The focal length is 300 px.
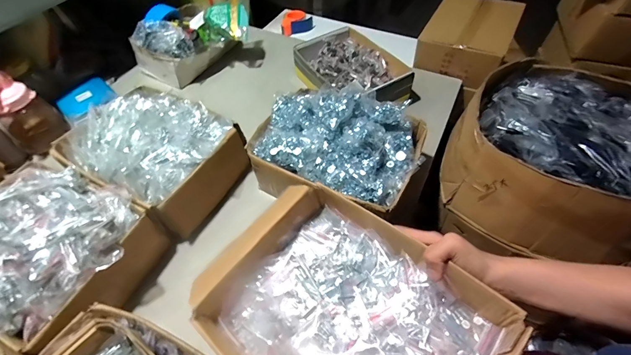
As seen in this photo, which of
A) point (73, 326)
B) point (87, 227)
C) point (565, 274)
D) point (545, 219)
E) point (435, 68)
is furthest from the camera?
point (435, 68)

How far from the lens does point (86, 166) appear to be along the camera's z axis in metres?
0.609

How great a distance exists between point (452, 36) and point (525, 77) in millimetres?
513

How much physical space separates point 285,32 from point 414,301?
1205 mm

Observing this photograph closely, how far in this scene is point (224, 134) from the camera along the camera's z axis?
662 millimetres

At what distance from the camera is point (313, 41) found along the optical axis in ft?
3.026

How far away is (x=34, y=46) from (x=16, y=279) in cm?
82.1

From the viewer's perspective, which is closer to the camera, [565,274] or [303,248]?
[565,274]

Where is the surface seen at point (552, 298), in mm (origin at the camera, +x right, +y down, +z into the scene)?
(277, 142, 354)

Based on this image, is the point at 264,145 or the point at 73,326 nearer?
the point at 73,326

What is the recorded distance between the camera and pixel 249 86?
101.5 centimetres

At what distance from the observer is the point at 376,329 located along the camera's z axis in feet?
1.301

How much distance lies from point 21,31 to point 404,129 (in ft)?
3.671

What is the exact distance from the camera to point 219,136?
2.232 feet

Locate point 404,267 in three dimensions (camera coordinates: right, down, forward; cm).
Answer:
(12.4, 12.6, 42.4)

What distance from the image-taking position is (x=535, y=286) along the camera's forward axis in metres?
0.358

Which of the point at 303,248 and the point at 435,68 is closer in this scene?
the point at 303,248

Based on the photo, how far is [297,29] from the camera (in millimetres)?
1317

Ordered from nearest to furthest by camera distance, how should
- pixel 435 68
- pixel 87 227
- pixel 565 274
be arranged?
pixel 565 274
pixel 87 227
pixel 435 68

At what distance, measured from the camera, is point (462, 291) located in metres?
0.383

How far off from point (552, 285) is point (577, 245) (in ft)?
1.119

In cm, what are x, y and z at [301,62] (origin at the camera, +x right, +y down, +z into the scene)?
(-4.0, -33.7, 88.7)

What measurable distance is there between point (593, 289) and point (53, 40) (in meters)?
1.407
